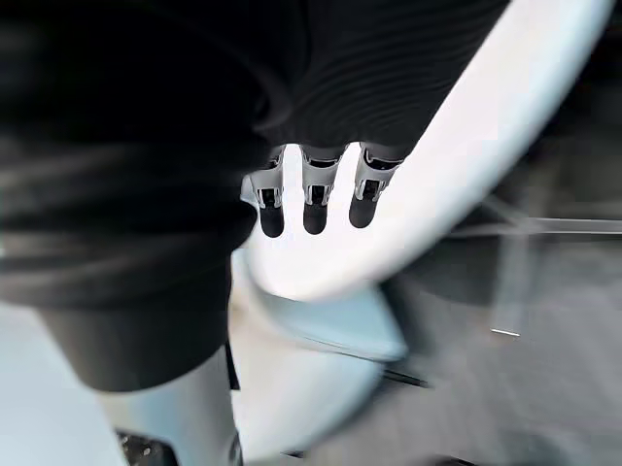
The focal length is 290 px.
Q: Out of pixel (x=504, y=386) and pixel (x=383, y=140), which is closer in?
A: pixel (x=383, y=140)
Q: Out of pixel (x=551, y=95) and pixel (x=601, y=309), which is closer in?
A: pixel (x=551, y=95)
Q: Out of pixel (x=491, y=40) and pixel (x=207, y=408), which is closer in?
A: pixel (x=207, y=408)
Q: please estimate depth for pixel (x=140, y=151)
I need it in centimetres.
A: 4.8
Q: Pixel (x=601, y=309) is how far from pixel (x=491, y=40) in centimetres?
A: 55.5
